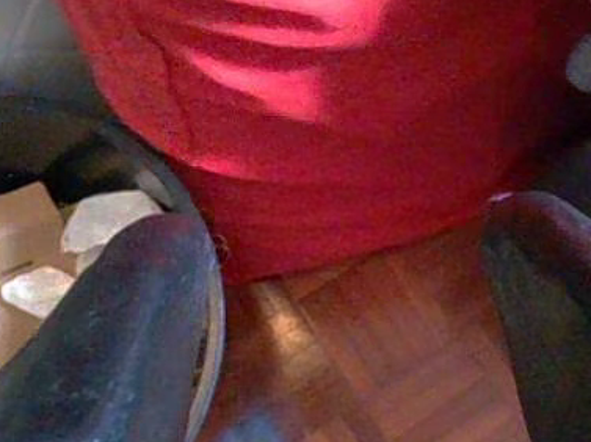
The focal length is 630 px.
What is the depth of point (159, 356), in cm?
6.8
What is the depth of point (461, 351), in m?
0.686
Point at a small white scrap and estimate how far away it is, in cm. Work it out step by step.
Position in the image: (35, 292)
Edge pixels: (24, 310), (47, 267)
Span in the image = √((47 − 24)² + (310 − 267)²) = 49 px
Real span ≈ 3.8 cm
Distance from the camera = focal length × real span / span in the image = 630 × 3.8 / 49 = 48.9 cm
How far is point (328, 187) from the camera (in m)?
0.455
